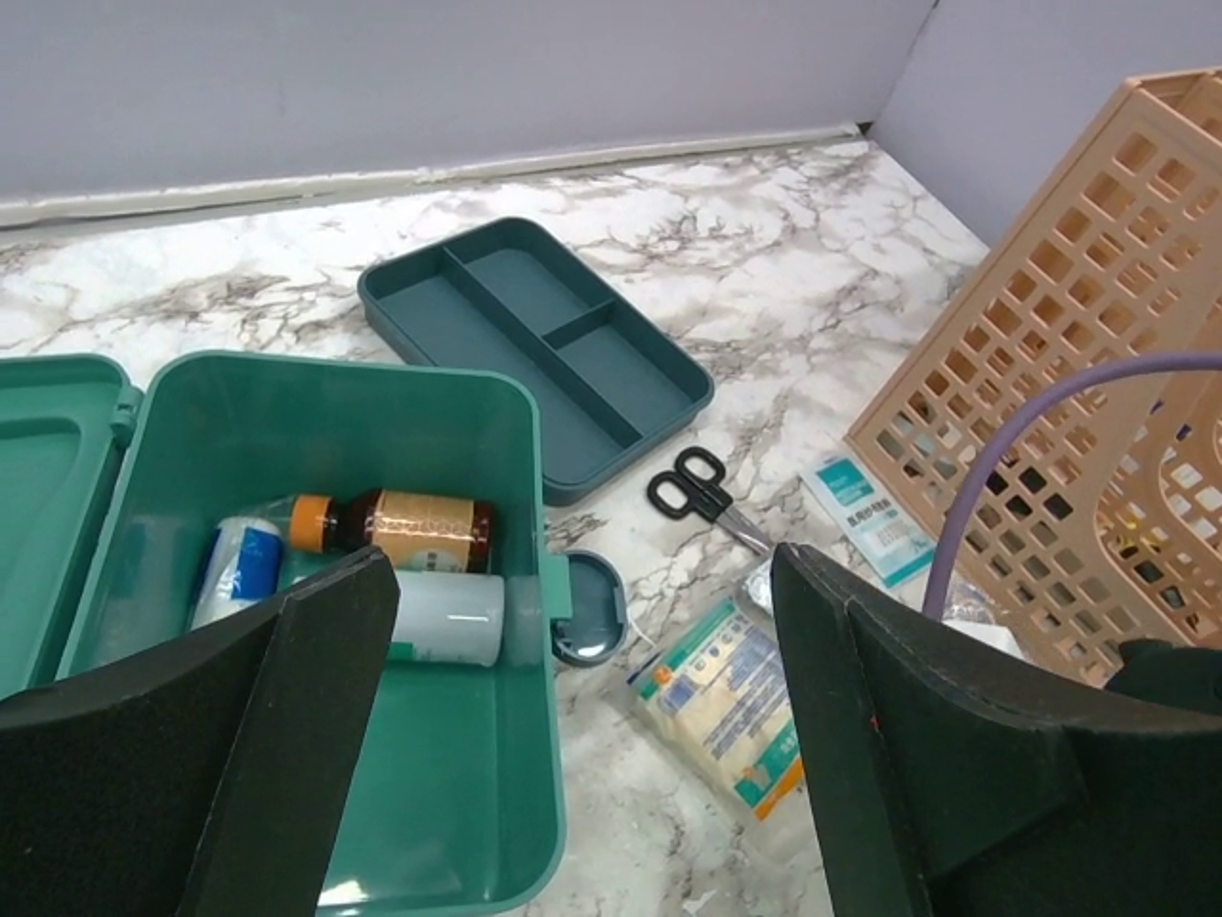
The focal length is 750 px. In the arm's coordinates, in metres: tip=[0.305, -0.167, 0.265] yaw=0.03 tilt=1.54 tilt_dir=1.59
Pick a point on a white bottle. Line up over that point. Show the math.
White bottle: pixel (451, 612)
Spot straight below the gripper: (470, 839)
Error right in the picture ≈ -0.021 m
Error up in the picture ≈ 0.089 m
Picture right, in the arm's axes = (cos(yaw), sin(yaw)) = (cos(0.03), sin(0.03)) = (1.000, 0.030)
Picture up, in the arm's axes = (-sin(yaw), cos(yaw)) = (-0.030, 1.000)
Move = error right × picture right + error up × picture up = -0.021 × (1.000, 0.030) + 0.089 × (-0.030, 1.000) = (-0.024, 0.088) m
Goal = tip + move = (0.305, -0.167) + (-0.024, 0.088) = (0.281, -0.079) m
Length of the move = √((-0.024)² + 0.088²) = 0.091 m
Lined up before moving (within 0.02 m)? 0.091 ≥ 0.02, so no
